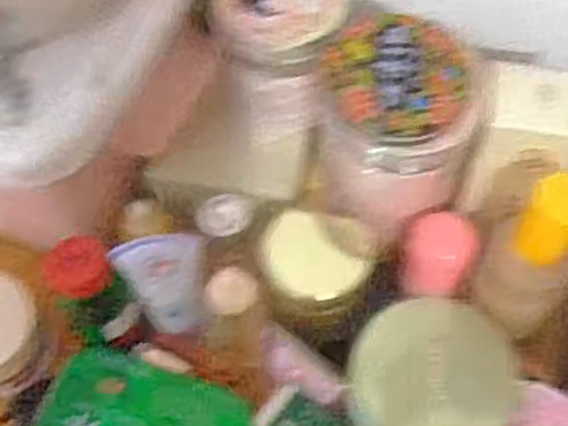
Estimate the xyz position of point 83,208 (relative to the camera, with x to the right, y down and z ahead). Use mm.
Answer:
(-112, -2, 458)

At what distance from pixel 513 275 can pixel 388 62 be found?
13.2cm

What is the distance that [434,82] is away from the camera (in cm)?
38.8

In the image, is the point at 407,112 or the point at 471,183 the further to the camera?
the point at 471,183

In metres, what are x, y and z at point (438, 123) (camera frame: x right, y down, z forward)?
(0.071, -0.041, 0.377)

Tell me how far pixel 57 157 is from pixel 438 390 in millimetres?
234

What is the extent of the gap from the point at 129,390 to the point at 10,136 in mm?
157

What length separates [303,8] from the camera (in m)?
0.426

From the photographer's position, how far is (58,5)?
0.416m

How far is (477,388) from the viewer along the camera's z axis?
1.446ft

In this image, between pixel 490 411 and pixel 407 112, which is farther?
pixel 490 411

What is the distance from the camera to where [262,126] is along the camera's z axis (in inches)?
18.60

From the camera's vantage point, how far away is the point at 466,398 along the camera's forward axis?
44.1cm

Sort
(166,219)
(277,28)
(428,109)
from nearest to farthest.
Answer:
1. (428,109)
2. (277,28)
3. (166,219)

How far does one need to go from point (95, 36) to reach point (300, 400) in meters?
0.225

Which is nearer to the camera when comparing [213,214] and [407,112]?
[407,112]

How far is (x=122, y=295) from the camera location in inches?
18.12

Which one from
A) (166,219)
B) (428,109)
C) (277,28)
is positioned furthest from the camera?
(166,219)

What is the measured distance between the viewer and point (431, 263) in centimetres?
44.4

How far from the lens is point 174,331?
475 mm

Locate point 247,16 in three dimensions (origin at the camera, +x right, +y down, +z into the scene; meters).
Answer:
(-0.019, -0.101, 0.423)

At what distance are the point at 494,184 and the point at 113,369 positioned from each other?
9.18 inches

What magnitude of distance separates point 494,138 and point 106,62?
0.195 meters
